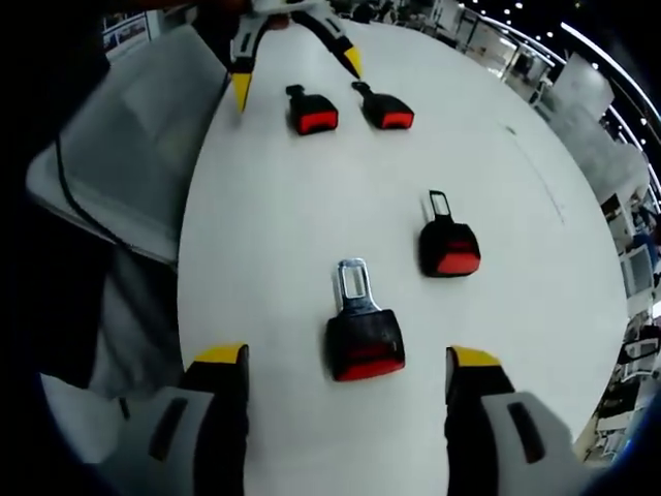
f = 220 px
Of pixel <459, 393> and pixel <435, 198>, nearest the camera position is pixel <459, 393>.
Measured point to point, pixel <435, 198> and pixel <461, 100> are 35.2 cm apart.
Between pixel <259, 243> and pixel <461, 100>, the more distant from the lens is pixel <461, 100>.
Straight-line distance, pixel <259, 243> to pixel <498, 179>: 32.2 cm.
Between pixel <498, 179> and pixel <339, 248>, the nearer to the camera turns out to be pixel <339, 248>.
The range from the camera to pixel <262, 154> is 21.5 cm.
